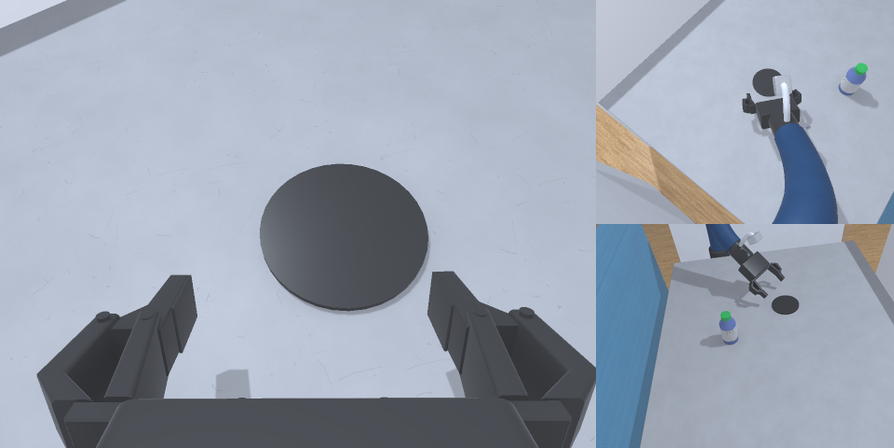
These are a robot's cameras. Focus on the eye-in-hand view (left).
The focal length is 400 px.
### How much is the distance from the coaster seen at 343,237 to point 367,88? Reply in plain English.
The segment joining the coaster seen at 343,237 and point 367,88 has a length of 13.1 centimetres.

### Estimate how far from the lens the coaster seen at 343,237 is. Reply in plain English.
Looking through the camera, the coaster seen at 343,237 is about 22.5 centimetres away.

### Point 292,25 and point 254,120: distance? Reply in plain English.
Between point 292,25 and point 254,120, the distance is 11.4 centimetres.

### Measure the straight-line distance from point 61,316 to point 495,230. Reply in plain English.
The estimated distance from point 495,230 to point 61,316 is 24.2 centimetres.

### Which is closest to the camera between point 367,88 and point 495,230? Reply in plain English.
Between point 367,88 and point 495,230, the one more in the foreground is point 495,230.

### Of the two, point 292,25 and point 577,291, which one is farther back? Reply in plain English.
Ranking point 292,25 and point 577,291 by depth, the farther comes out as point 292,25.

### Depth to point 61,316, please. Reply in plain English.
The scene depth at point 61,316 is 21.1 centimetres.

